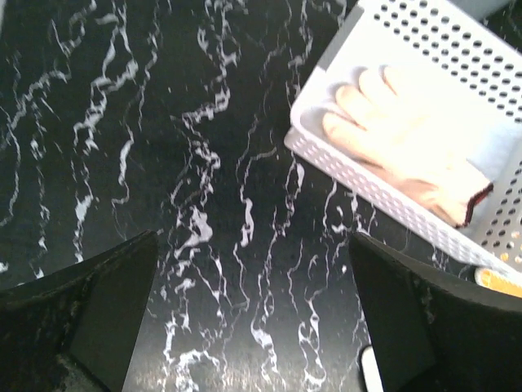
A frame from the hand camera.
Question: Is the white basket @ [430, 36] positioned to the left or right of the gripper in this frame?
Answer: right

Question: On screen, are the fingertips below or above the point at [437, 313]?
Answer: above

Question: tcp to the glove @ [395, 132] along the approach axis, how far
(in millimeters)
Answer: 222mm

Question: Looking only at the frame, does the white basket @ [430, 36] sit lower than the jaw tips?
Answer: no

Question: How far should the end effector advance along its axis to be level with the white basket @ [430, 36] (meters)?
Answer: 0.298m

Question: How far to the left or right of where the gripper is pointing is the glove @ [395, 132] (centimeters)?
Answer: right 16.6cm

